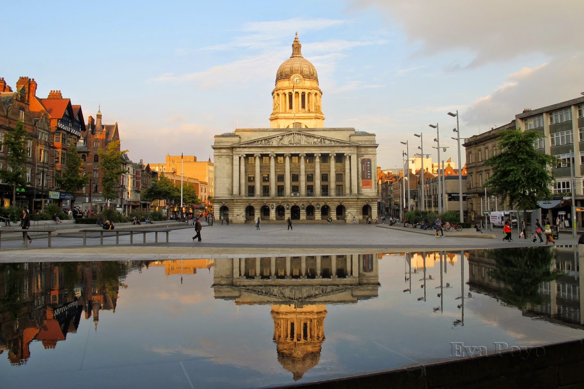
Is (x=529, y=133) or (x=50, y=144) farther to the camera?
(x=50, y=144)

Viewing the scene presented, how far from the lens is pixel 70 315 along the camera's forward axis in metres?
8.89

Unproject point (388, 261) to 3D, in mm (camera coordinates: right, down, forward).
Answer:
(4129, 2877, 19031)

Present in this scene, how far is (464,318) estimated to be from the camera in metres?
8.43

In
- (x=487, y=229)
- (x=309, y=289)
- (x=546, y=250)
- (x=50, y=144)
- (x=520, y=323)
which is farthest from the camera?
(x=50, y=144)

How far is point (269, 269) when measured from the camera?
16172mm

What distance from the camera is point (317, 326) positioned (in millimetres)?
7887

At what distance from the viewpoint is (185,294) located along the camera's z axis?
11320 mm

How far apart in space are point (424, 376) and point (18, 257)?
804 inches

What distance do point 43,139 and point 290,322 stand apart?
217 ft

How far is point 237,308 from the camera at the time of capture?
9.55m

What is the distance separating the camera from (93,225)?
158 ft

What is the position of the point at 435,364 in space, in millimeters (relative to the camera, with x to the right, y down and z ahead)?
(1839, 2179, 5734)

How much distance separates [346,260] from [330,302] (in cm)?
939

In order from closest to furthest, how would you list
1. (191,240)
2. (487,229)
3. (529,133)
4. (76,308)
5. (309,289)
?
(76,308) < (309,289) < (191,240) < (529,133) < (487,229)

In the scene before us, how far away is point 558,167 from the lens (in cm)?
5622

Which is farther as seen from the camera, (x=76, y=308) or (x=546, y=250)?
(x=546, y=250)

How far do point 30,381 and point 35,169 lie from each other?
62.9 metres

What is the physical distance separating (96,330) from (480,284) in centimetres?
986

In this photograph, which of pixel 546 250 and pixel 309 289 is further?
pixel 546 250

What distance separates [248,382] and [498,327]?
475 centimetres

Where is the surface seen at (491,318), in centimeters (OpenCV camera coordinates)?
(376, 234, 844)

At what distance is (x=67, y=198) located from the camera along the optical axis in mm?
68562
